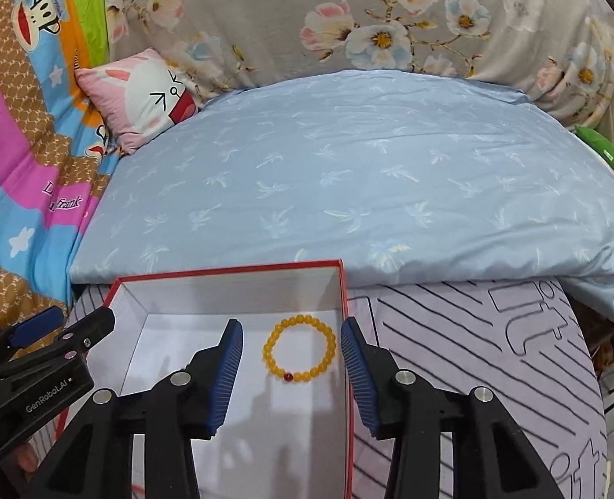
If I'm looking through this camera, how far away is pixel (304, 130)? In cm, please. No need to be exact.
about 50 centimeters

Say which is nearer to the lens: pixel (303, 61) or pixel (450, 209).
pixel (450, 209)

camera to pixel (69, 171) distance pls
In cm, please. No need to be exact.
about 44 centimeters

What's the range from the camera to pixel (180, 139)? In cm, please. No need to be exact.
about 60 centimeters

